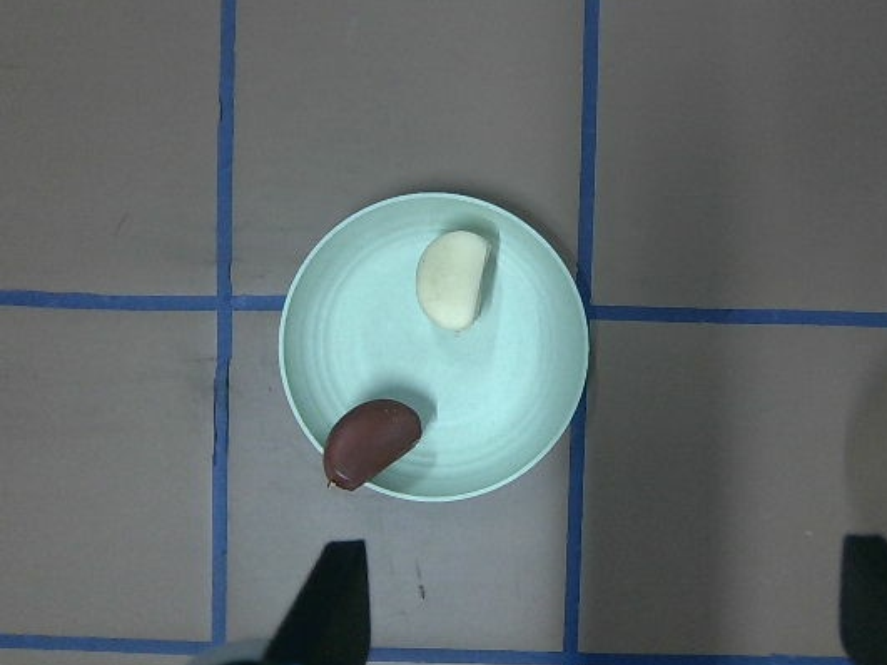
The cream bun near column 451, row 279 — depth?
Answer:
around 48.4 cm
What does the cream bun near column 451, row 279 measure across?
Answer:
around 4.2 cm
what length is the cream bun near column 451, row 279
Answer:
around 6.2 cm
